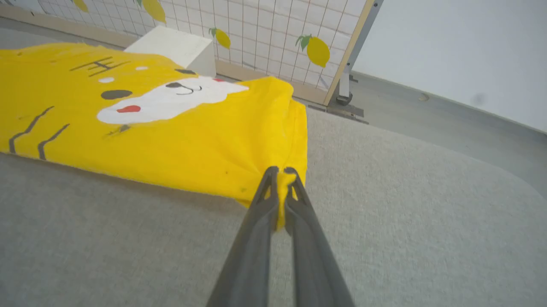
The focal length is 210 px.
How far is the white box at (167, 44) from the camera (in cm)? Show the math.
Real size ≈ 25.3 cm
Edges: (142, 37), (214, 59)
Size in the image = √((214 - 142)² + (59 - 37)²) = 75 px
Distance from the camera = focal length · real size / size in the image = 210 · 25.3 / 75 = 70.8 cm
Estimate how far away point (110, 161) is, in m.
0.17
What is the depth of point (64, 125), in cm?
19.0
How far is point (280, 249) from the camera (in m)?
0.18
